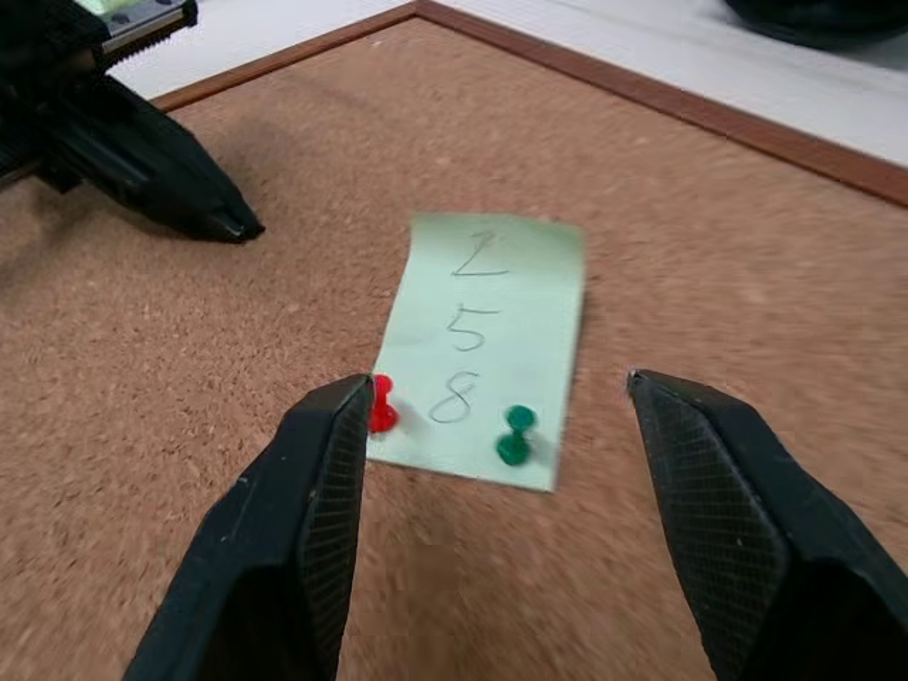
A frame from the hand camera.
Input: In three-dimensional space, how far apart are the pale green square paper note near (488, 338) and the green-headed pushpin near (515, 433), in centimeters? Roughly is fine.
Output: Approx. 3 centimeters
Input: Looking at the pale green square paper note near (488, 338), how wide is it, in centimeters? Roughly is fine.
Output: Approx. 5 centimeters
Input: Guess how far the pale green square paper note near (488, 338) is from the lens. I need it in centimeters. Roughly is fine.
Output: Approx. 15 centimeters
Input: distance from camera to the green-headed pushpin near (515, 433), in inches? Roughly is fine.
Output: Approx. 5 inches
